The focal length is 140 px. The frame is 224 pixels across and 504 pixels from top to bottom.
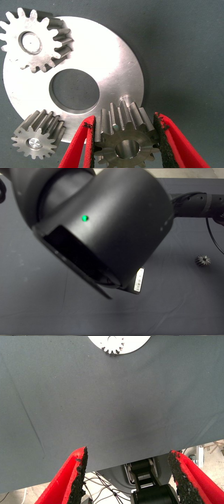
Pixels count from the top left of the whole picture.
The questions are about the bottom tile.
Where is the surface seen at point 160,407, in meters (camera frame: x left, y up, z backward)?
(-0.106, 0.028, -0.311)

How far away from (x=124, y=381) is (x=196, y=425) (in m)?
0.196

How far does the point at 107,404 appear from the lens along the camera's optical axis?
1.007 feet

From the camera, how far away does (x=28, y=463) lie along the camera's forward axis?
34.0 centimetres

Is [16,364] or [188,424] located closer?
[16,364]

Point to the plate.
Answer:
(134, 341)

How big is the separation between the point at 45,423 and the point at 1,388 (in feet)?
0.356

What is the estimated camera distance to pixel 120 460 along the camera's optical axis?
344 millimetres

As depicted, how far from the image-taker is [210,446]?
133.9 centimetres

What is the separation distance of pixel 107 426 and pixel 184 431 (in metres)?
0.178

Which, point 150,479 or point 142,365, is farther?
point 150,479

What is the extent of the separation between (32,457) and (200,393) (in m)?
0.408

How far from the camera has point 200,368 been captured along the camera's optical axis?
0.951 feet

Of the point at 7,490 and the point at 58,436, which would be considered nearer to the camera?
the point at 58,436

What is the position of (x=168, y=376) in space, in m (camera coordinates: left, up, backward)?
(-0.116, 0.090, -0.293)

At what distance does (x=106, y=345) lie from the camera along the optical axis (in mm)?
270

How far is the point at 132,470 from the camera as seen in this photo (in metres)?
0.937

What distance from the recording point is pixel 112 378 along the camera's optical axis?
29.1 cm
